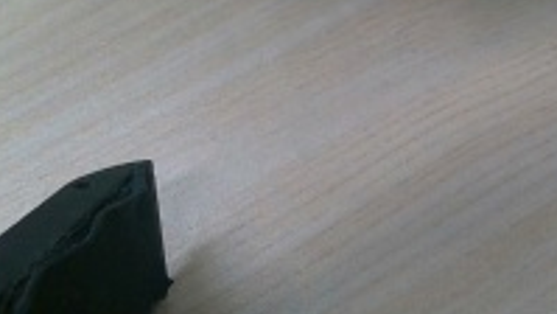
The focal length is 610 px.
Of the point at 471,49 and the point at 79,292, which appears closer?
the point at 79,292

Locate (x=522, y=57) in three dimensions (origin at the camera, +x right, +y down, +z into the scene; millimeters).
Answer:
(49, -20, 116)

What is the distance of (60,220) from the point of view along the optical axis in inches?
3.02

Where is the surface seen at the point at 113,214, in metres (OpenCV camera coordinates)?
(-0.020, 0.007, 0.081)

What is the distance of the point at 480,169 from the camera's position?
0.352 ft

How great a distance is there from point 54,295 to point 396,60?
7.8 centimetres

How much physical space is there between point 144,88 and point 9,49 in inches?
1.24

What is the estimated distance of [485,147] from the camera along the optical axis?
10.9cm

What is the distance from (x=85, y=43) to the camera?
0.13 meters

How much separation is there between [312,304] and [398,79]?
0.153 feet

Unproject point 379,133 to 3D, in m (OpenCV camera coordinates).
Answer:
(0.019, -0.005, 0.114)

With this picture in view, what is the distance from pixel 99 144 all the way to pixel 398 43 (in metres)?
0.06

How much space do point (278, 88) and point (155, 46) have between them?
0.092 feet

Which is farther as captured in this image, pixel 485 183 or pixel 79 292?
pixel 485 183

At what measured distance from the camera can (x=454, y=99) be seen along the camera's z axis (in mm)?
115

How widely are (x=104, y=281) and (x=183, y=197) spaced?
3.7cm

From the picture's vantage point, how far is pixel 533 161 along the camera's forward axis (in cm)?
10.6

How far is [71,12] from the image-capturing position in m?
0.14

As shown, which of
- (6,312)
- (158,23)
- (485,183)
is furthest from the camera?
(158,23)

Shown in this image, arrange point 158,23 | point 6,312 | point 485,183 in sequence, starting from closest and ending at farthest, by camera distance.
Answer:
point 6,312 < point 485,183 < point 158,23

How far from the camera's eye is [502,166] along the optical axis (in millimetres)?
107

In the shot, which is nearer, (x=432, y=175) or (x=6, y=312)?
(x=6, y=312)

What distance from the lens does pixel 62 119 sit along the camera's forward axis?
126 millimetres
